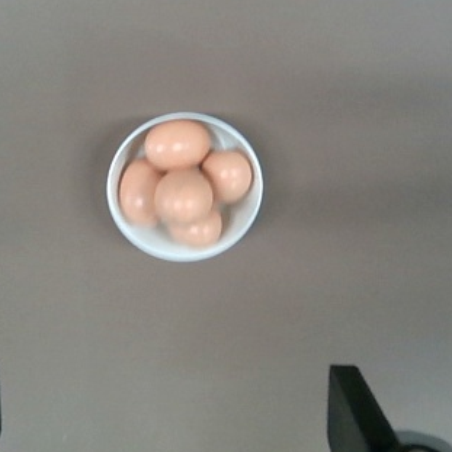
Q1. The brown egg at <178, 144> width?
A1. 4.9 cm

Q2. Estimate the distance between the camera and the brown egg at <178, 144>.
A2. 41.9 cm

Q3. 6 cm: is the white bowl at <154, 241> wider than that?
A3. yep

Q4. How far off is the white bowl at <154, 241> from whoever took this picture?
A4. 45.4 cm

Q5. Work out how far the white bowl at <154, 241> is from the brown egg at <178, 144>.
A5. 8.7 cm

